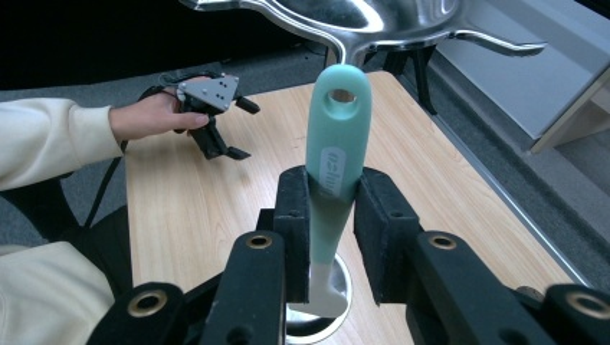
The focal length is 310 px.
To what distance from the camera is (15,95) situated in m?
1.524

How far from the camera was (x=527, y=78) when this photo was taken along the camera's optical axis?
52.55 inches

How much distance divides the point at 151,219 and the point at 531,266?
58.3cm

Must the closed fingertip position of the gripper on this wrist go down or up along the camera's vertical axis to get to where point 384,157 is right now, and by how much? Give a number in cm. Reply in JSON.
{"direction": "up", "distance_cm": 3.4}

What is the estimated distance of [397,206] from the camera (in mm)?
80

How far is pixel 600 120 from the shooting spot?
139.1cm

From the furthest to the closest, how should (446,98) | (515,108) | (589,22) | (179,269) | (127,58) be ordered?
1. (446,98)
2. (127,58)
3. (515,108)
4. (589,22)
5. (179,269)

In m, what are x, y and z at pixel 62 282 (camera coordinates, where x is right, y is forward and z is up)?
(-0.333, 0.428, -0.152)

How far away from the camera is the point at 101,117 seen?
0.447m

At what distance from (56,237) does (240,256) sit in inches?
28.91

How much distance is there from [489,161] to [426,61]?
1.857ft

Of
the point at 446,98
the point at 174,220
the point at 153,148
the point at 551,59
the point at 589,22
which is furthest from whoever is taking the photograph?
the point at 446,98

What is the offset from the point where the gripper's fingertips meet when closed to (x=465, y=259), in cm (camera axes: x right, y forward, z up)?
(2.4, -4.9, -1.1)

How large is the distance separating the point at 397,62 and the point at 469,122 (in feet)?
1.575

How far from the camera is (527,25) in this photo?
1.288 meters

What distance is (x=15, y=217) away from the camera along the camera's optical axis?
1203mm

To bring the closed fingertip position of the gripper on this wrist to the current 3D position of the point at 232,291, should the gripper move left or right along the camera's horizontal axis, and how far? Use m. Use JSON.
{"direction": "left", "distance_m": 0.022}

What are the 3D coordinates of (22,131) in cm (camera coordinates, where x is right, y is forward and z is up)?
(-37.2, 40.9, 5.4)

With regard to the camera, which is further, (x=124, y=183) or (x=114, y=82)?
(x=114, y=82)

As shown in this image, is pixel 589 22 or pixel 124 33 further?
pixel 124 33

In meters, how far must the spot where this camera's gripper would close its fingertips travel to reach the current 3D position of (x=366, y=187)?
0.021

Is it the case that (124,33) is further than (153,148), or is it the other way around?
(124,33)

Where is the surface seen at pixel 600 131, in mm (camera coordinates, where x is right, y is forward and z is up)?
(1443, 1515, 198)

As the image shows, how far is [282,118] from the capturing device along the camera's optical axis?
635 millimetres

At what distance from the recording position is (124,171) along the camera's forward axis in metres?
1.319

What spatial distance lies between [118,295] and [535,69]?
1616 mm

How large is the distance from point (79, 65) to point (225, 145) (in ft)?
4.587
